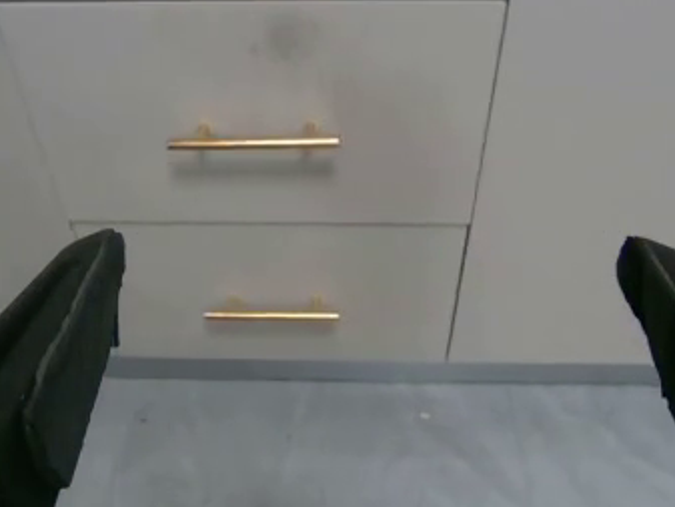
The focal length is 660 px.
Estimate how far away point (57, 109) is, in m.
0.549
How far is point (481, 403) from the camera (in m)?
0.816
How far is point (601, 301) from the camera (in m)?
0.684
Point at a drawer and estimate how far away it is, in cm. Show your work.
Pixel: (141, 71)
Edge pixels: (31, 112), (487, 112)
Size in the image = 487 - 31 = 456 px
True size ~ 38.1 cm
Distance from the camera = focal length * true size / size in the image = 660 * 38.1 / 456 = 55.1 cm
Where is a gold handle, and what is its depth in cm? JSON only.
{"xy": [203, 141], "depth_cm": 54.6}
